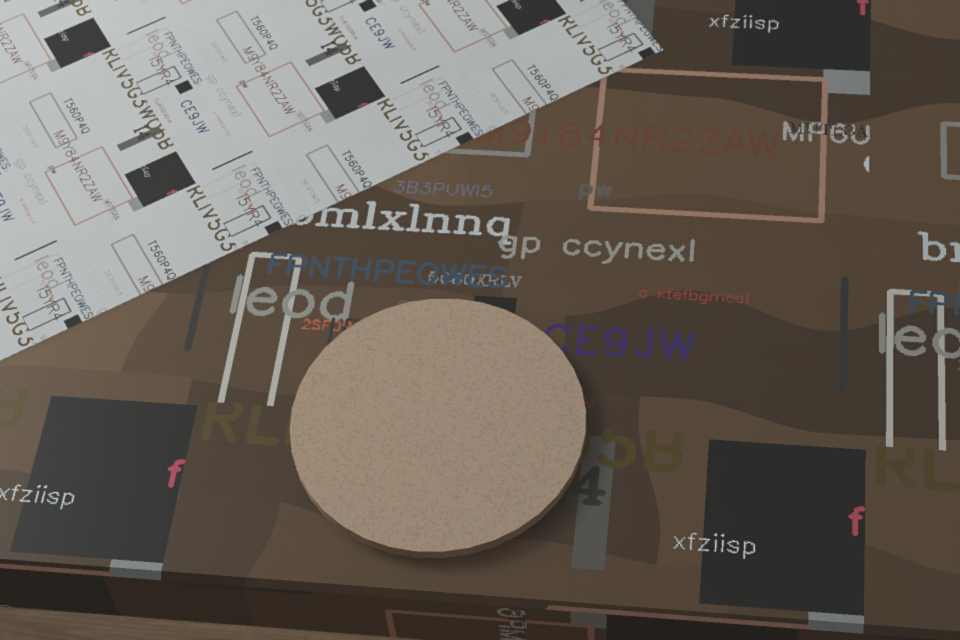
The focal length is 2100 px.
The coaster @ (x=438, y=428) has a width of 9 cm.
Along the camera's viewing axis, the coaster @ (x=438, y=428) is 62 cm out.
